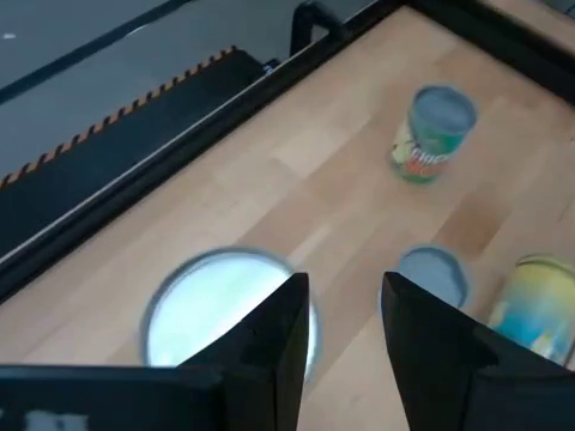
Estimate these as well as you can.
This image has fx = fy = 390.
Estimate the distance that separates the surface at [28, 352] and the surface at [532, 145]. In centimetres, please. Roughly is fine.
57
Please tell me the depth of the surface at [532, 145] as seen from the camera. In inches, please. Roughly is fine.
18
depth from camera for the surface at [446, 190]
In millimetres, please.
426
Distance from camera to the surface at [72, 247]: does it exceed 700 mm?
No
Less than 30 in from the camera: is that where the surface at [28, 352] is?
Yes
